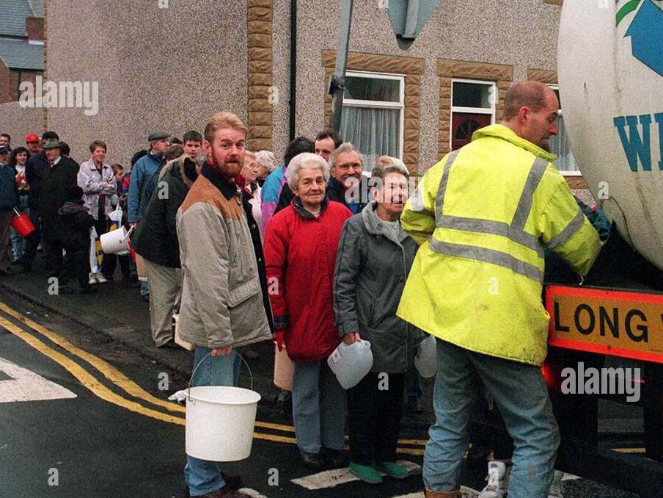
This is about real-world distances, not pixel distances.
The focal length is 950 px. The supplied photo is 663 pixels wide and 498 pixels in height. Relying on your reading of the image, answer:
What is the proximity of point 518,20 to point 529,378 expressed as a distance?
1173 cm

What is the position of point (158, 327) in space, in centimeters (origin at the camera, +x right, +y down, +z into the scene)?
(-157, 71, 878)

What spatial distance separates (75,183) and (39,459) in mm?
7185

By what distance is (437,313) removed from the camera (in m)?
4.02

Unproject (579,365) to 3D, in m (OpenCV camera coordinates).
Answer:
(1.01, 0.47, 3.81)

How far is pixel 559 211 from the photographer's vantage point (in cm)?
374

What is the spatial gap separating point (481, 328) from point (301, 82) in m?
9.42

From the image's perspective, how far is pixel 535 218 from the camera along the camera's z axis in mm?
3767

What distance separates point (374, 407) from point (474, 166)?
201cm

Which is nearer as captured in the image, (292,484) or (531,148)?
(531,148)

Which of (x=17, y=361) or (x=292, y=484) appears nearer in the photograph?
(x=292, y=484)

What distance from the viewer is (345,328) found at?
533cm

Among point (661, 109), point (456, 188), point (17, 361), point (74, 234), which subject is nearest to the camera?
point (661, 109)

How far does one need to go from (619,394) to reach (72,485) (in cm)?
297

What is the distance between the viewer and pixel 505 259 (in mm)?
3753

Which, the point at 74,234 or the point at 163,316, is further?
the point at 74,234

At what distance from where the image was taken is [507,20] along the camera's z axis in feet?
47.5

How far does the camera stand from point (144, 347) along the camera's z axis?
29.3 ft

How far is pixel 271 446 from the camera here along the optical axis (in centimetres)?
602

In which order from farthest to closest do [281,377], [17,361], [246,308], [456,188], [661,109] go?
[17,361] → [281,377] → [246,308] → [456,188] → [661,109]

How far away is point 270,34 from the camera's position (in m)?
12.6

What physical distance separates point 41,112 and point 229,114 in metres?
19.6

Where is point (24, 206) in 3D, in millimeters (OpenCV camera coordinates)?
(-4795, -675, 15138)
